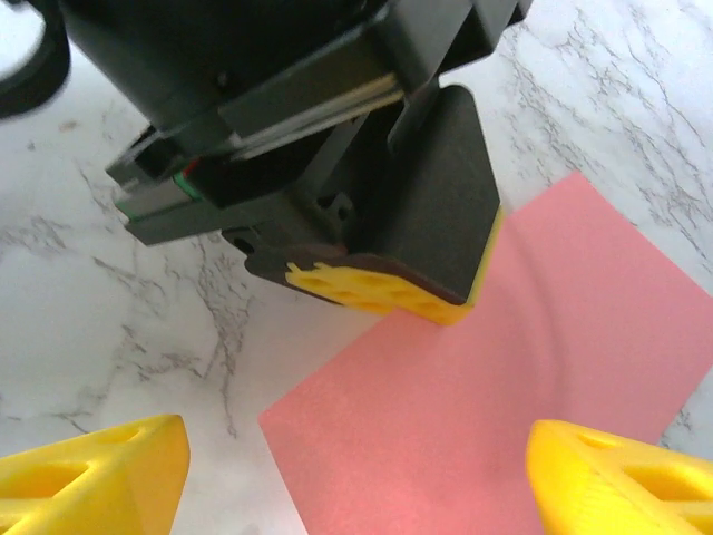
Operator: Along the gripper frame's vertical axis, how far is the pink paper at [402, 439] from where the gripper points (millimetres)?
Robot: down: 40 mm
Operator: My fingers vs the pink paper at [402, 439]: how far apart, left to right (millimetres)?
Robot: right: 14 mm
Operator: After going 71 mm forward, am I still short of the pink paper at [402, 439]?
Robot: no
